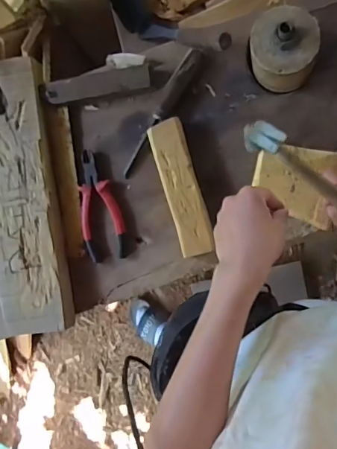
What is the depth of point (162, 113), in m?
0.680
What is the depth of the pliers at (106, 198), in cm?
71.8
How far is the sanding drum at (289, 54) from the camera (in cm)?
64.8
